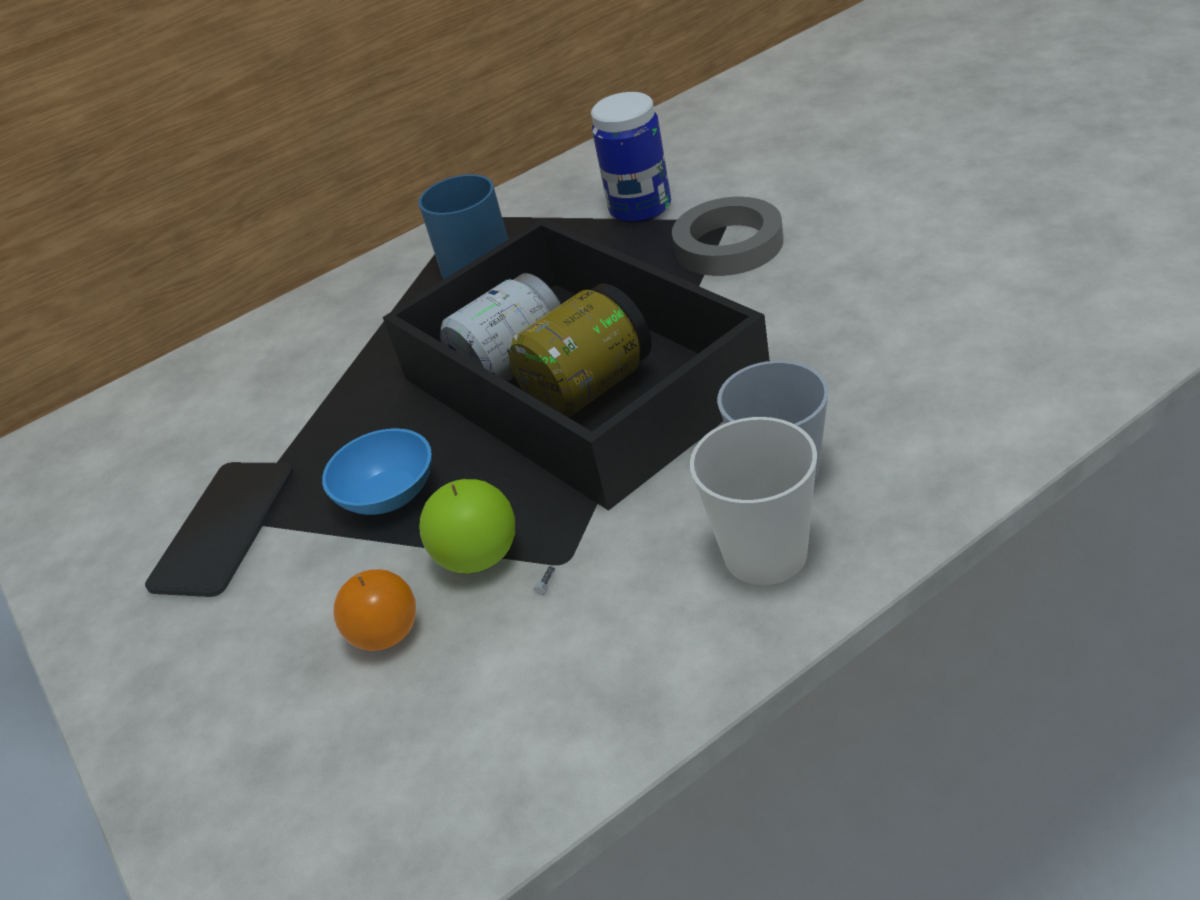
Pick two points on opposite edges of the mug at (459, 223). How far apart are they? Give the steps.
Real size ≈ 7.8 cm
Edges: (428, 234), (499, 211)
Apparent size = √((499 - 428)² + (234 - 211)²) = 75 px
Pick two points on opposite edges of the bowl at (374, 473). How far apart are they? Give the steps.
Real size ≈ 9.4 cm
Edges: (325, 490), (430, 455)
Apparent size = √((430 - 325)² + (490 - 455)²) = 111 px
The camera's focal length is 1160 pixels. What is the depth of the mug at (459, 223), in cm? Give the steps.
Distance = focal length × real size / apparent size = 1160 × 7.8 / 75 = 120.6 cm
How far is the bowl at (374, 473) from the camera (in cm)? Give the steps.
Distance = focal length × real size / apparent size = 1160 × 9.4 / 111 = 98.2 cm
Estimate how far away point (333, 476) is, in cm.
100.8
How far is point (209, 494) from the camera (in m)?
1.047
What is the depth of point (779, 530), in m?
0.811
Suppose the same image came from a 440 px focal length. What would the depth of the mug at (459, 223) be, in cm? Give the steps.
Distance = focal length × real size / apparent size = 440 × 7.8 / 75 = 45.8 cm
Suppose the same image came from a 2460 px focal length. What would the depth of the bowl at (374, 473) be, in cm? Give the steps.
Distance = focal length × real size / apparent size = 2460 × 9.4 / 111 = 208.3 cm
